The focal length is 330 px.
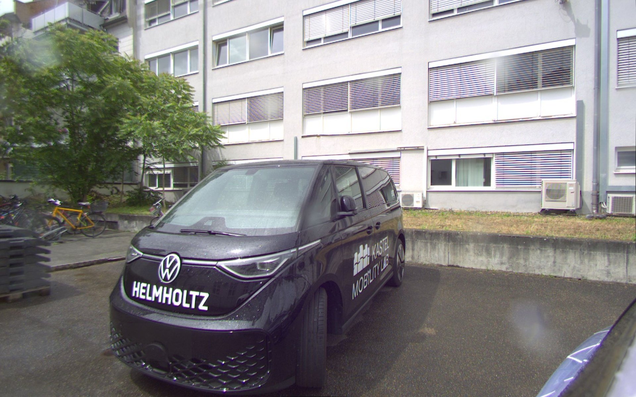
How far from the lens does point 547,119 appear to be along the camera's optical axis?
10266 mm

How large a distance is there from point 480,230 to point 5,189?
1829 centimetres

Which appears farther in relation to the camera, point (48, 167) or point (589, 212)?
point (48, 167)

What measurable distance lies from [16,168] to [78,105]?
5.57 meters

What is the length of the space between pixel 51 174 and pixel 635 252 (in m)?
17.9

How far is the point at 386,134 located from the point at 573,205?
6.24m

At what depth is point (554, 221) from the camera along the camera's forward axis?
779 centimetres

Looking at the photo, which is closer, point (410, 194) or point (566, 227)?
point (566, 227)

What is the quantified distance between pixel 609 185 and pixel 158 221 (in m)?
11.9

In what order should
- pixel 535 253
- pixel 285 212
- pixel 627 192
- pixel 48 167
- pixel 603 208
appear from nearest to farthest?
pixel 285 212
pixel 535 253
pixel 627 192
pixel 603 208
pixel 48 167

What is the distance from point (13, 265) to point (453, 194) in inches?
453

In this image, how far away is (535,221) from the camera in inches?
306

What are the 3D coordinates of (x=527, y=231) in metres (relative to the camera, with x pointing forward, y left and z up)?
(6.36, -4.14, -0.68)

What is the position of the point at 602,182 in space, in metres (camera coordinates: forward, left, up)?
(9.68, -8.50, 0.34)

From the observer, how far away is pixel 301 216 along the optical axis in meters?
2.67

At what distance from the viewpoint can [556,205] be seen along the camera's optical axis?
9.86m

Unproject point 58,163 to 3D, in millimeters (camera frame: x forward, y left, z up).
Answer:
(12171, 9460, 1116)

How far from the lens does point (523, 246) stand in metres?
5.99

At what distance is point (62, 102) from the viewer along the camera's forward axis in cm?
1182

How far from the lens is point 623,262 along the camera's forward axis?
211 inches

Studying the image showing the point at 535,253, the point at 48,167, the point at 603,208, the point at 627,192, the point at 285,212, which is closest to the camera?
the point at 285,212

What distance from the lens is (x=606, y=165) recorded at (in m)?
9.62

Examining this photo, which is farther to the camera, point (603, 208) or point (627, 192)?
point (603, 208)
